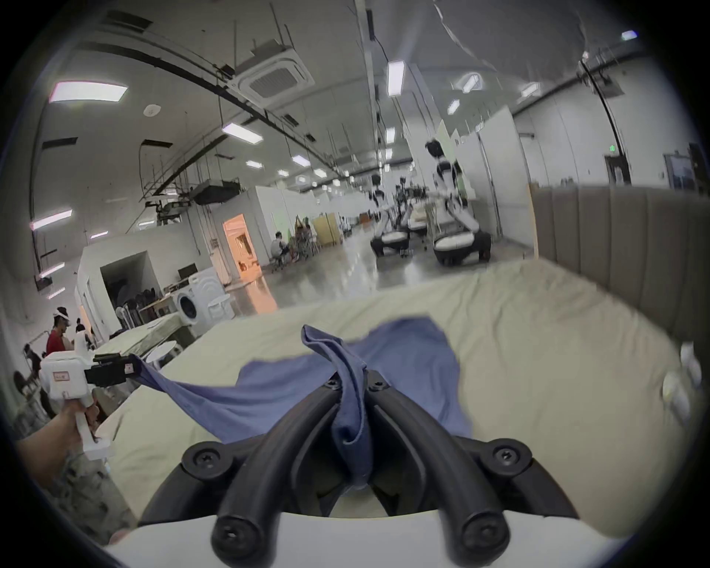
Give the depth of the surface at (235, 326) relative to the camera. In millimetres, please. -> 1078 millimetres
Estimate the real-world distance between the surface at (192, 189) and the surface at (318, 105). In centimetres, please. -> 536.5 centimetres
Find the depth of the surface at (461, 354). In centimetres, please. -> 43.6 centimetres
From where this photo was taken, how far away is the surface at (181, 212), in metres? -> 5.970 metres
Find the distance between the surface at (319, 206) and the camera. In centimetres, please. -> 799.9 centimetres
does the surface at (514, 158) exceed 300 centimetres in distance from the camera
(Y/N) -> N
